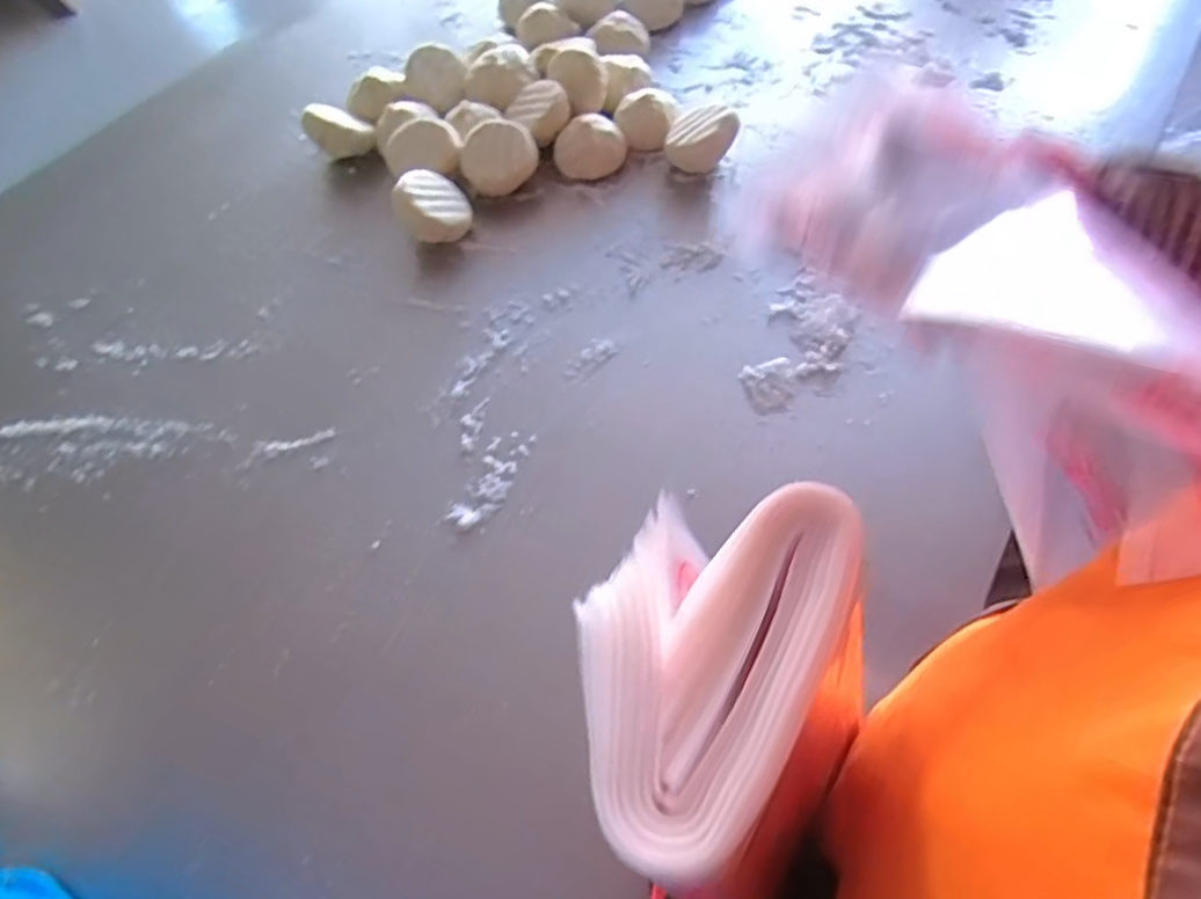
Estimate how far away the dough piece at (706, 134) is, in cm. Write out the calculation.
Edges: (665, 138), (736, 138)
Physical size: about 7.3 cm
Size in pixels = 736 - 665 = 71 px
Focal length: about 750 px
Distance = focal length * physical size / size in pixels = 750 * 7.3 / 71 = 77.1 cm
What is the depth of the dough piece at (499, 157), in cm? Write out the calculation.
Edges: (459, 157), (539, 157)
Physical size: about 8.3 cm
Size in pixels = 539 - 459 = 80 px
Distance = focal length * physical size / size in pixels = 750 * 8.3 / 80 = 77.8 cm
